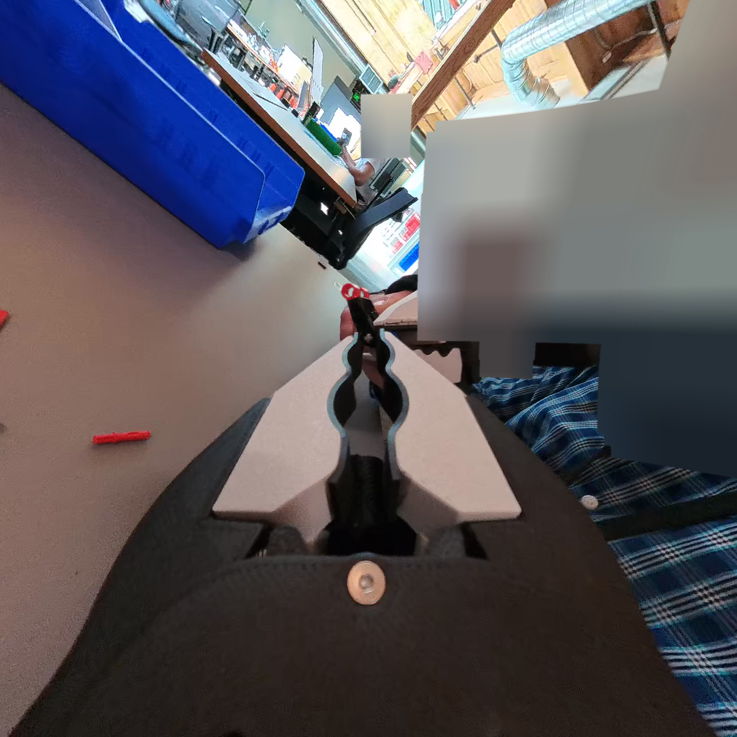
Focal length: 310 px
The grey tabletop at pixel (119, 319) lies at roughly 8.3 in from the camera.
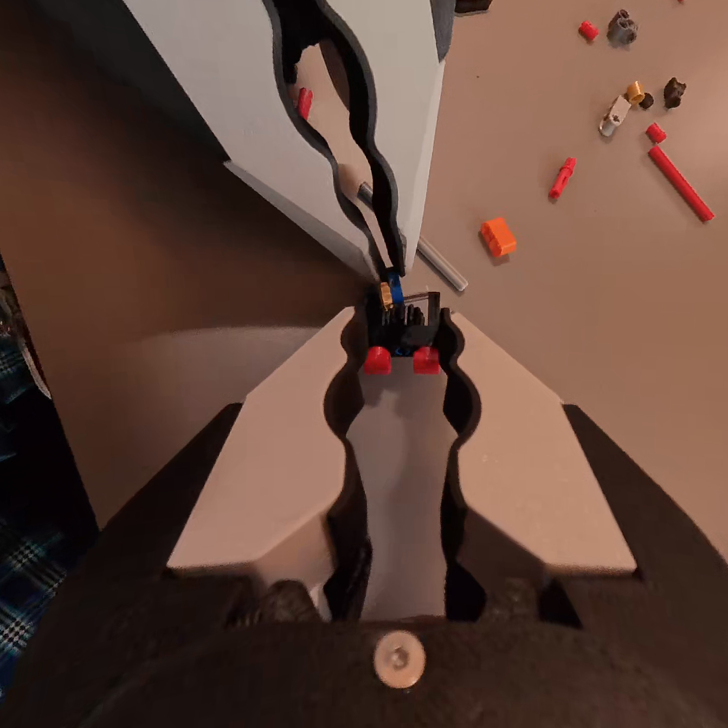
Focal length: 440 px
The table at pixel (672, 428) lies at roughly 6.9 in from the camera.
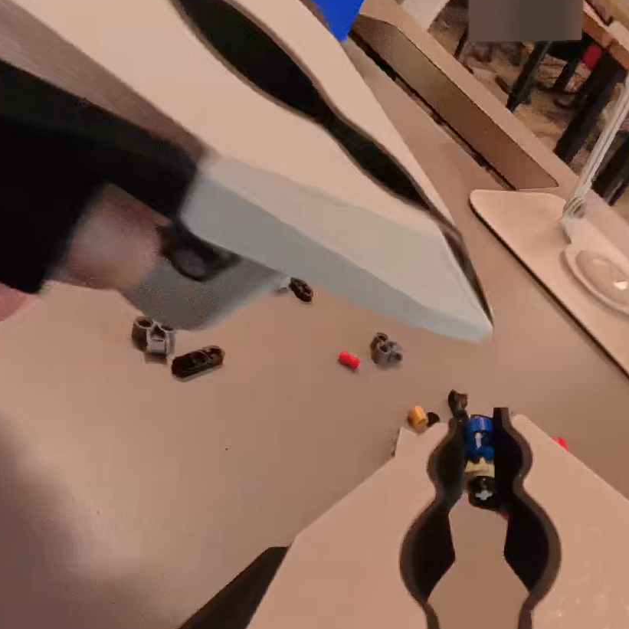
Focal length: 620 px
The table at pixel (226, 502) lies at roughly 9.0 in from the camera.
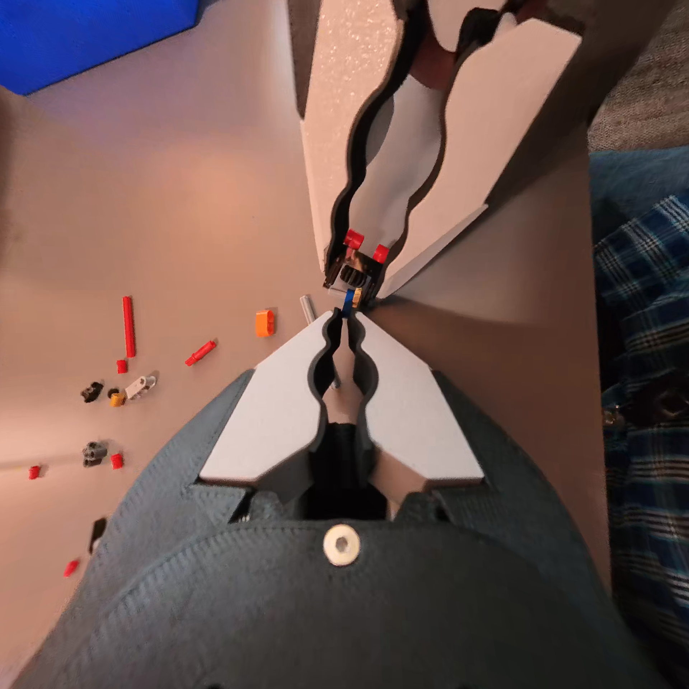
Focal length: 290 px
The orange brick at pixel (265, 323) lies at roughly 6.6 in from the camera.
